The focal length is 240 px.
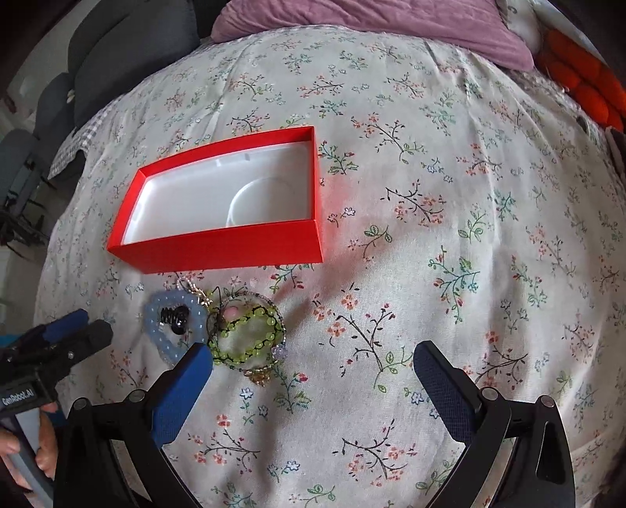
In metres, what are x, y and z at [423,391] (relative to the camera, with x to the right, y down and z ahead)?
(0.074, 0.079, 0.138)

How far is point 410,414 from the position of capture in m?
0.13

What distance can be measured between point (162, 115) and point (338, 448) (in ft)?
1.70

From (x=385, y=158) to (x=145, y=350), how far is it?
0.938 feet

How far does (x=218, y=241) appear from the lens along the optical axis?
145 millimetres

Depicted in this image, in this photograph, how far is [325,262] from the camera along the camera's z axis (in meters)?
0.18

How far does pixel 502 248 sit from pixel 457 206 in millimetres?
55

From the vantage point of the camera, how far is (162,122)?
282 mm

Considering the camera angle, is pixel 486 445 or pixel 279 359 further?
pixel 279 359

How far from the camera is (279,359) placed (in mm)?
160

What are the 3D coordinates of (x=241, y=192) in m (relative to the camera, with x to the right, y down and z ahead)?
(-0.056, -0.064, 0.173)

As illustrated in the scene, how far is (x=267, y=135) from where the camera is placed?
166 mm

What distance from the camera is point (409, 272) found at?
164 mm

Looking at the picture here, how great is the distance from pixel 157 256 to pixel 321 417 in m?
0.17

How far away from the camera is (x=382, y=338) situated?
15.6cm

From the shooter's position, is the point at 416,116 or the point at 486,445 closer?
the point at 486,445
